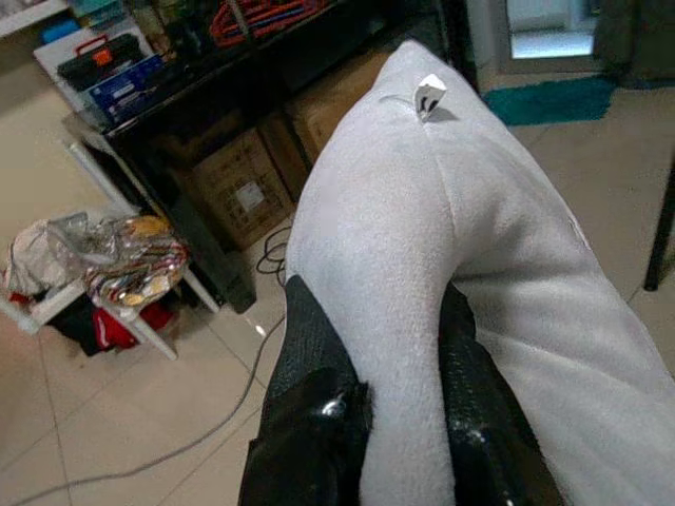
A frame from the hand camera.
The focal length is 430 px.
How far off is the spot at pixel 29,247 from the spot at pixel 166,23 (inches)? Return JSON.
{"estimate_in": 32.1}
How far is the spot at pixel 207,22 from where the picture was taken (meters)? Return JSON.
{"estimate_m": 1.203}
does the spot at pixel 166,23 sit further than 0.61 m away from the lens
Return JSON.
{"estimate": true}
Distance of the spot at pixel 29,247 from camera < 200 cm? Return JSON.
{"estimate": true}
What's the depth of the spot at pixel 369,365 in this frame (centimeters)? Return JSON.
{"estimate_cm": 6.1}
